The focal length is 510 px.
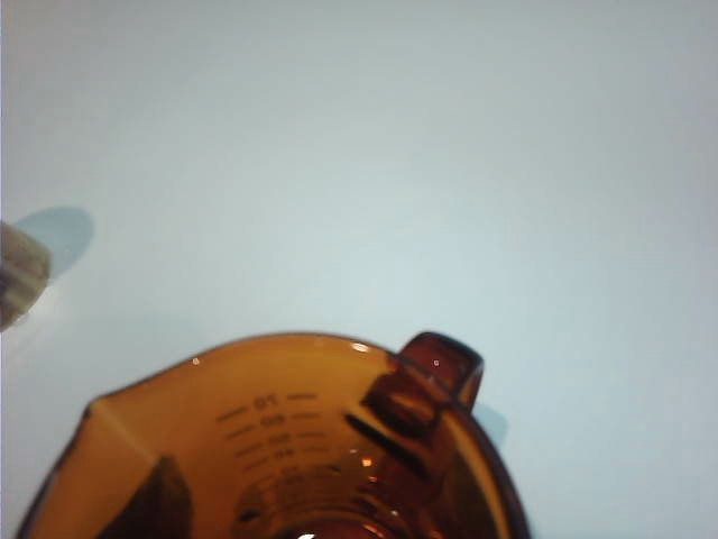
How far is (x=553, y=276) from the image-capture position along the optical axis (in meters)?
0.155

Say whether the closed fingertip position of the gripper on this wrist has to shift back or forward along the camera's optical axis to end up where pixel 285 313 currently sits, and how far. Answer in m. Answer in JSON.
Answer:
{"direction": "forward", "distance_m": 0.064}

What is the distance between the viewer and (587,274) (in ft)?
0.505

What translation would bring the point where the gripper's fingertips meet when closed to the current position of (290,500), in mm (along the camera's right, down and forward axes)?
(-5, 7, 1)

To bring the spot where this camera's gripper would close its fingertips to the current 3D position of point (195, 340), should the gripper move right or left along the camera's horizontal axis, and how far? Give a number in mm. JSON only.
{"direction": "left", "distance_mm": 44}

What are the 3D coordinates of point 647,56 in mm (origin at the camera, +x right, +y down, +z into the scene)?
(123, -92, 222)

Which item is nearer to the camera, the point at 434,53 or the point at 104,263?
the point at 104,263

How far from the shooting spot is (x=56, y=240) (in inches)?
7.83

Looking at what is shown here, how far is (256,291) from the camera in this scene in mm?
168

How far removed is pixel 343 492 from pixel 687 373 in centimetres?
9.4

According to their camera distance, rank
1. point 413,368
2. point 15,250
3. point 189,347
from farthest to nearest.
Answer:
point 15,250
point 189,347
point 413,368

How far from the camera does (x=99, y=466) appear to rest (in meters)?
0.065

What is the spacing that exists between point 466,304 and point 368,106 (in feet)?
0.383

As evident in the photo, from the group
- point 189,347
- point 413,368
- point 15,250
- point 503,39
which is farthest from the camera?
point 503,39

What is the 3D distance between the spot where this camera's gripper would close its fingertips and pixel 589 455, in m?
0.067

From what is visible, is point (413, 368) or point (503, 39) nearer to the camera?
point (413, 368)

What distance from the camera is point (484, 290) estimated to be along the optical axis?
155 millimetres

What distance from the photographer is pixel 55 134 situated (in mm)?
252

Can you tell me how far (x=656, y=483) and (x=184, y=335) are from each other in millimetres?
133

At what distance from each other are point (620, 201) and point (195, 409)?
15.2cm

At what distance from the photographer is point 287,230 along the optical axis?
0.184 m

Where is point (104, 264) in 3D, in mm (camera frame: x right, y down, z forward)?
(-95, -1, 186)

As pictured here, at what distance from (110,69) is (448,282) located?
24.4 centimetres

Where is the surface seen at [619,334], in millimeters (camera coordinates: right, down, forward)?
(69, 18, 140)

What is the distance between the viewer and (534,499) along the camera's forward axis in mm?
117

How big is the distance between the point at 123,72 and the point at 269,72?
0.290 ft

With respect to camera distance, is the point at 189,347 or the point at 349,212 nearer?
the point at 189,347
